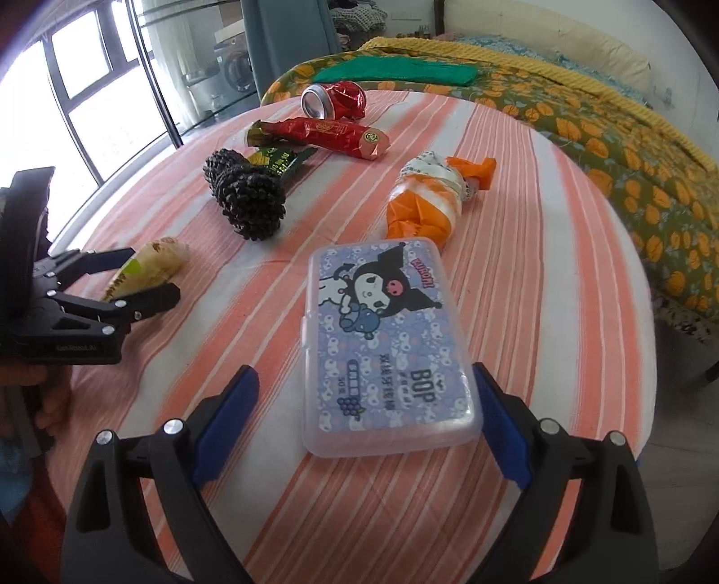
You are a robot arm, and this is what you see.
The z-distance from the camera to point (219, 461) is 7.0 centimeters.
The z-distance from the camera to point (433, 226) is 13.8 centimeters.
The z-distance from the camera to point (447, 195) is 14.2 centimeters.
